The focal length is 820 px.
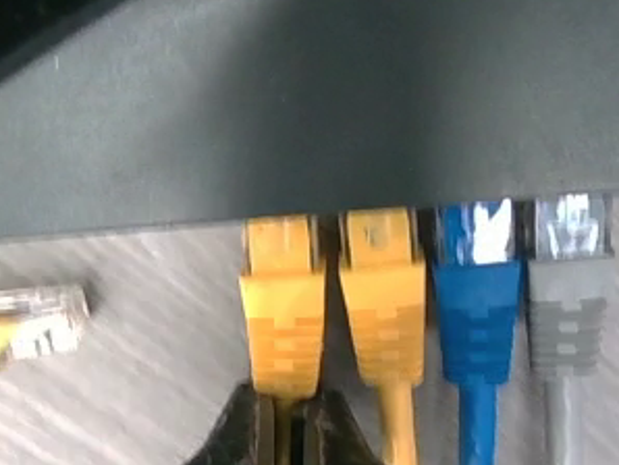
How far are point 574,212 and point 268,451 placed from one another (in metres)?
0.057

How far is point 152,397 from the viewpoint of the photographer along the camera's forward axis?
154mm

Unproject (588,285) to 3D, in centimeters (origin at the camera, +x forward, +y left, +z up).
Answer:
(12.6, -4.3, -0.8)

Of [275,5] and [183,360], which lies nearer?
[275,5]

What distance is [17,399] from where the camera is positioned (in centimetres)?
15.6

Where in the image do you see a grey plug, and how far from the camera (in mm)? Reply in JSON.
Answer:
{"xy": [572, 302], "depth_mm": 128}

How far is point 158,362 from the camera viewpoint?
0.495 ft

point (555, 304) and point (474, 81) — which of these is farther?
point (555, 304)

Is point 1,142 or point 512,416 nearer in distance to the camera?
point 1,142

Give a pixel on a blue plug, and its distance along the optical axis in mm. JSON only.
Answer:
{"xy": [480, 302], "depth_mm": 125}

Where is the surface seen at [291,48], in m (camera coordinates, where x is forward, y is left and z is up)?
(0.102, 0.002, 0.022)

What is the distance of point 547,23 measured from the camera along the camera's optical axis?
0.101m

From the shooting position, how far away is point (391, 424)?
0.447 ft

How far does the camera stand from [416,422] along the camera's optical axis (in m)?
0.151

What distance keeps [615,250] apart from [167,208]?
0.077 meters

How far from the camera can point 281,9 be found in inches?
3.99

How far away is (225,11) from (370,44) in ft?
0.060

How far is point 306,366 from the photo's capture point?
0.132 m

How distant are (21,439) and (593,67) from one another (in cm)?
12.4
